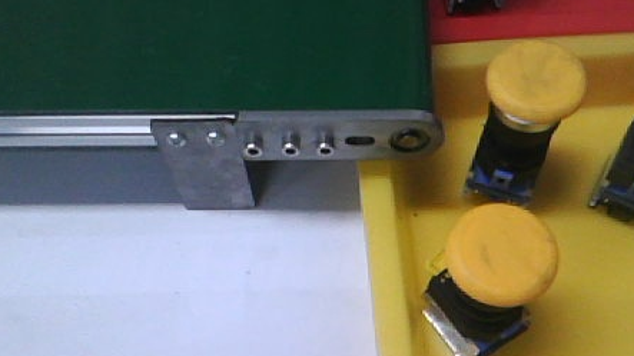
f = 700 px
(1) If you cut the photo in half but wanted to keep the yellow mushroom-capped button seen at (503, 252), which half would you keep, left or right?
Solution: Right.
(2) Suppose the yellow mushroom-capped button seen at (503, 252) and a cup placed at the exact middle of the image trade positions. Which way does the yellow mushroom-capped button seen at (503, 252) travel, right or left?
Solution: Left.
